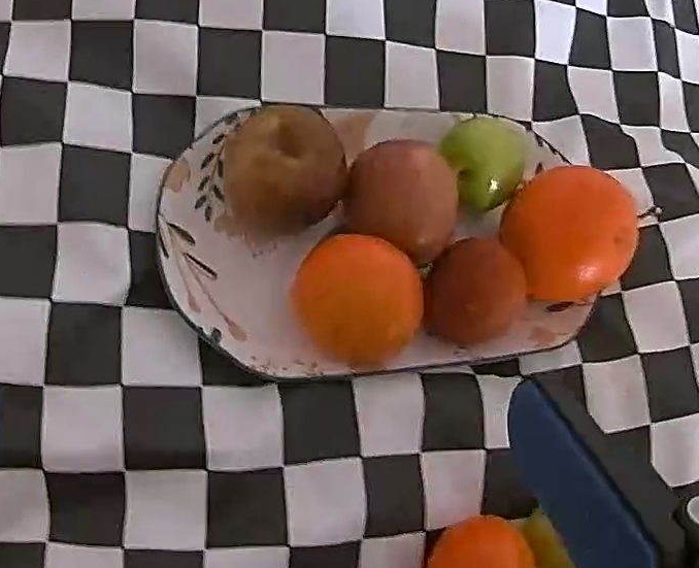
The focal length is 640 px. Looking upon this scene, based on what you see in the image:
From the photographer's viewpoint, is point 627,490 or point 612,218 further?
point 612,218

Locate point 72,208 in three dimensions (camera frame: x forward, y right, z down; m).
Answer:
(0.301, -0.142, -0.037)

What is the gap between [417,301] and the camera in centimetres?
31.0

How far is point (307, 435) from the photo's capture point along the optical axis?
0.304 meters

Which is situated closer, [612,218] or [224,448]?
[224,448]

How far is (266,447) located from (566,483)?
0.220 metres

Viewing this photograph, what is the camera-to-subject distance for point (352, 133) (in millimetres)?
369

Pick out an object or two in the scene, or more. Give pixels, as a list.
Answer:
- green apple [551,555]

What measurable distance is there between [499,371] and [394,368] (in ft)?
0.249

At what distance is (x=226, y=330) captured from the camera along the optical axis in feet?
1.010

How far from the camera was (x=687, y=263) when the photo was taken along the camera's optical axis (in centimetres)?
37.7

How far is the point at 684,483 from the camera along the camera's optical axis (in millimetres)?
332

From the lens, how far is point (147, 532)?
0.887 feet

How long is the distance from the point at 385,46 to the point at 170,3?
13.5 centimetres

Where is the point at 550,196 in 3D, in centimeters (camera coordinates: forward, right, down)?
(33.6, 11.2, -4.5)

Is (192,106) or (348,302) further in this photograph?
(192,106)

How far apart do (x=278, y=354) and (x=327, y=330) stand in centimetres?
3.1

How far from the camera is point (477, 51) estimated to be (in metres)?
0.402
